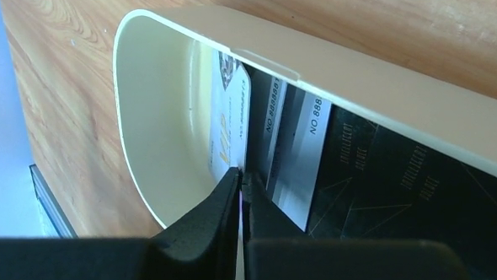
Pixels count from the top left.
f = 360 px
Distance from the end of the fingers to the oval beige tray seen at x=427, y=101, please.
3.3 inches
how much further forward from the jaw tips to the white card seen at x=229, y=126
0.9 inches
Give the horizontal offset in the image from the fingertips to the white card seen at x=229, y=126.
Left by 0.3 inches
